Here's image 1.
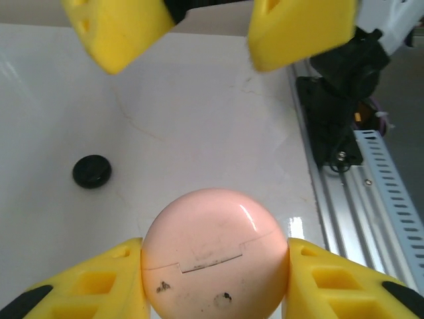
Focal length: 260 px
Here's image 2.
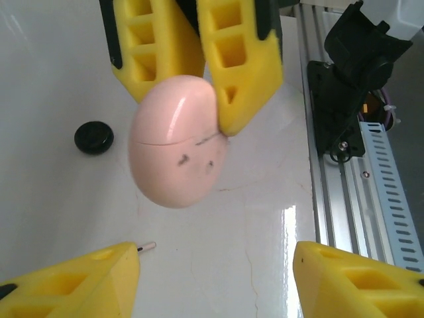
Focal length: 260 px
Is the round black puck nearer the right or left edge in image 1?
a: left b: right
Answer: a
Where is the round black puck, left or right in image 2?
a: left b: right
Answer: a
